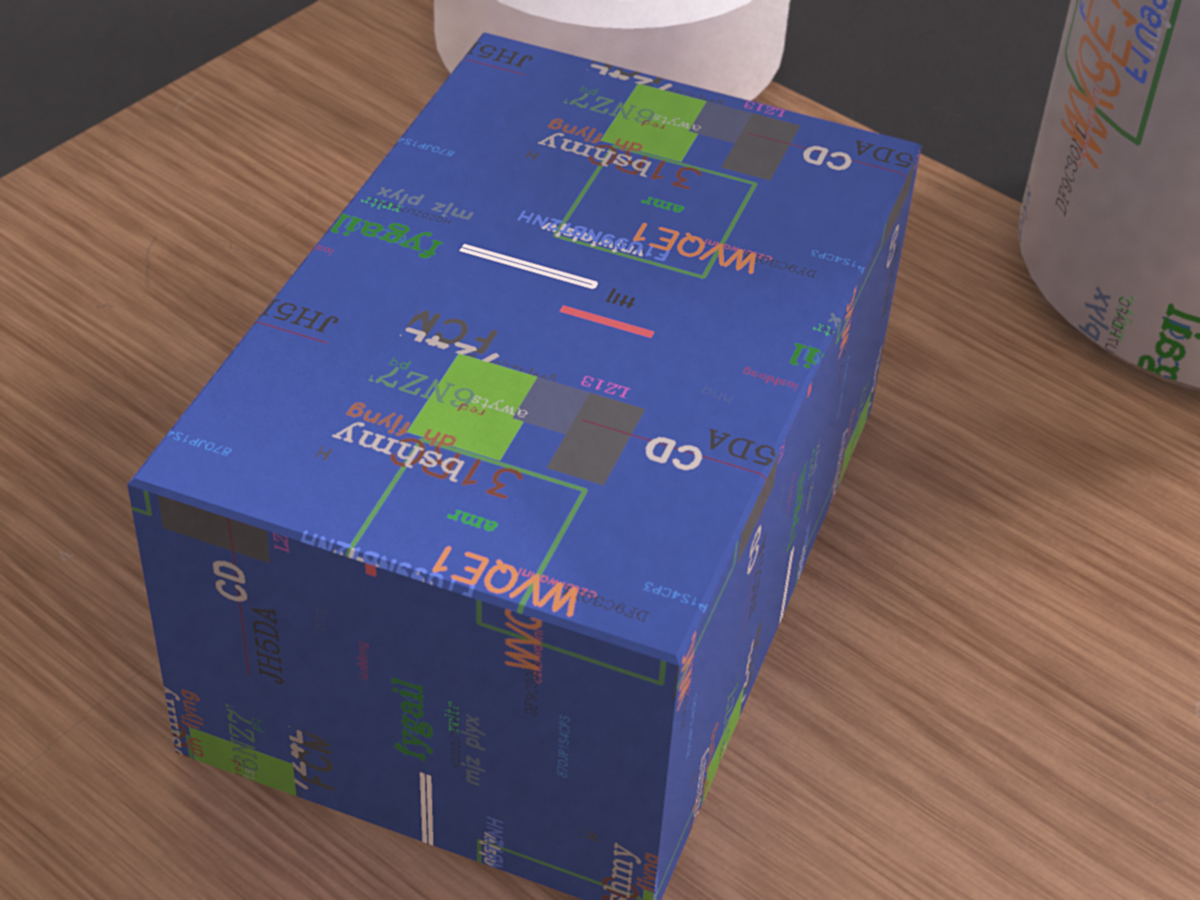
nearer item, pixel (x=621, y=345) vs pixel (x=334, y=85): Pixel (x=621, y=345)
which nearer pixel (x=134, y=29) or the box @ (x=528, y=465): The box @ (x=528, y=465)
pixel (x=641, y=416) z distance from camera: 283 millimetres
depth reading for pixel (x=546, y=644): 260 millimetres
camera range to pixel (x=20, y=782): 310 millimetres
